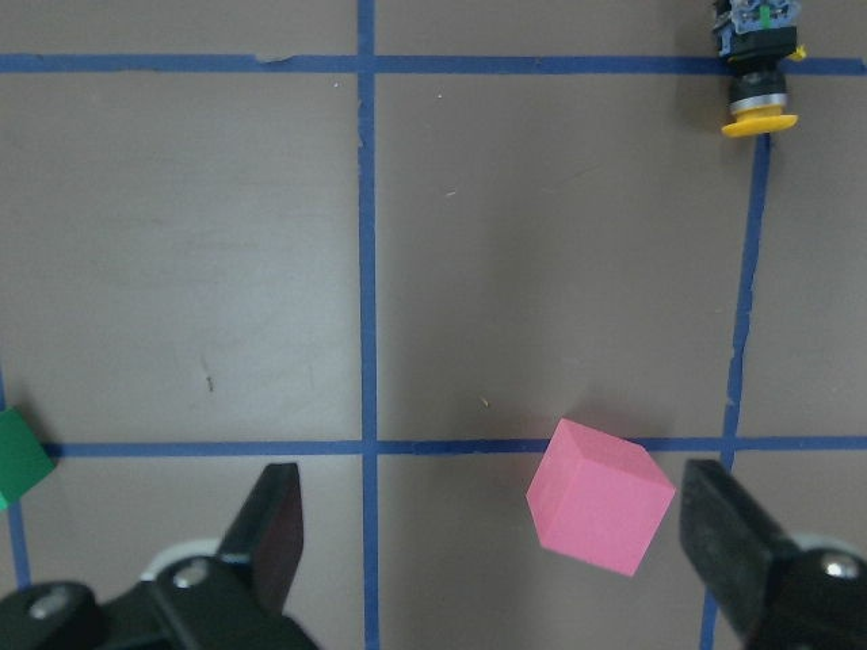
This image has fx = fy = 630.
Prompt: To tow the green cube seen at x=25, y=463 farther from the pink foam cube seen at x=600, y=494, which way should the robot drag it, right or left?
Response: Left

Prompt: If the green cube seen at x=25, y=463 is tapped gently on its left side as the camera sees it, so it shifts a bit, are the pink foam cube seen at x=600, y=494 and the green cube seen at x=25, y=463 further apart or closer together afterwards?
Response: Closer together

